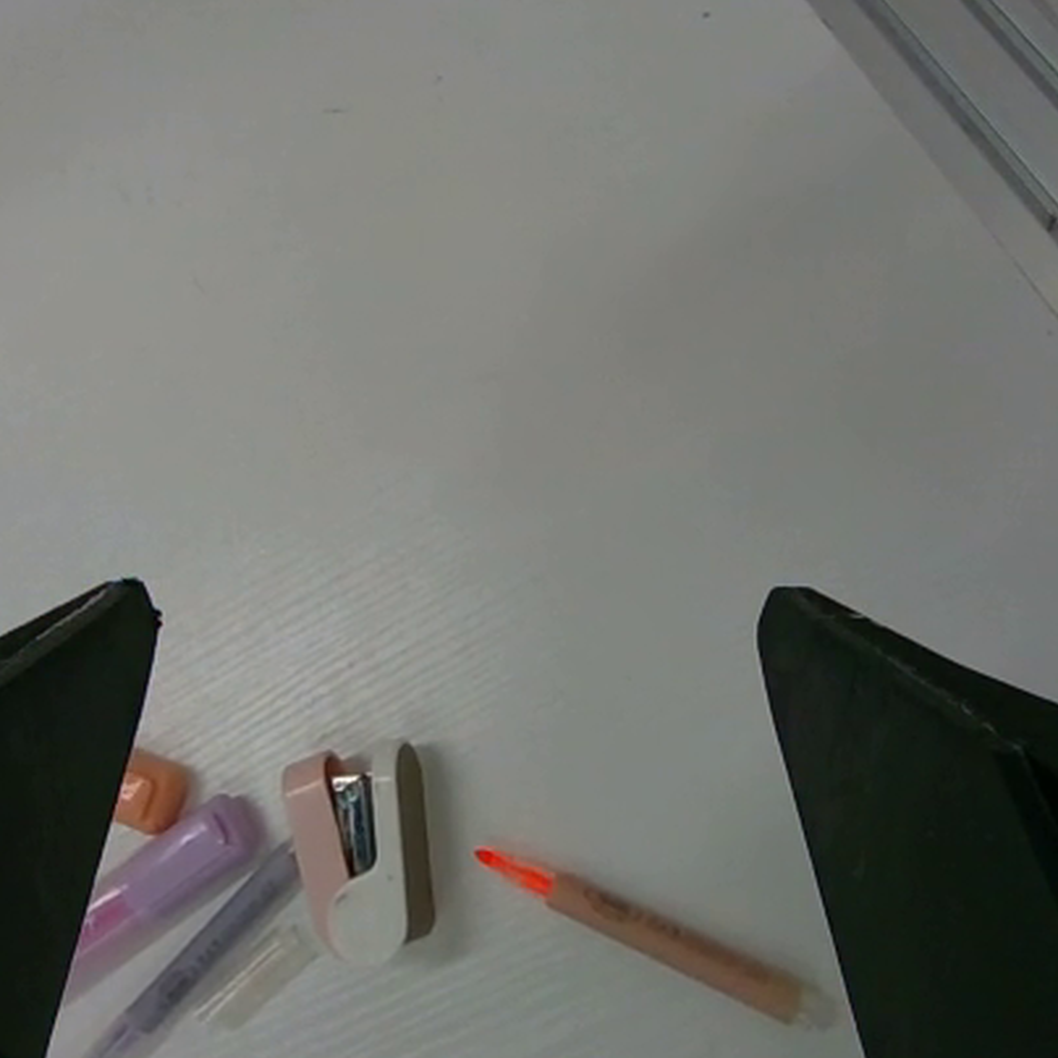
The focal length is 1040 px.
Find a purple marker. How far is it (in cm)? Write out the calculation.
Position in the image: (171, 875)
Edge pixels: (127, 862), (175, 924)
Span in pixels = sqrt((175 - 127)^2 + (924 - 862)^2) = 78 px
Real span: about 2.6 cm
Distance = focal length * real span / span in pixels = 1040 * 2.6 / 78 = 34.7 cm
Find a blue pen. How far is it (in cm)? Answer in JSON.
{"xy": [129, 1043], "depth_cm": 33.3}
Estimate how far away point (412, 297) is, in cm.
39.0
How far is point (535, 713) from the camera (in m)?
0.333
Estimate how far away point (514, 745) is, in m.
0.332
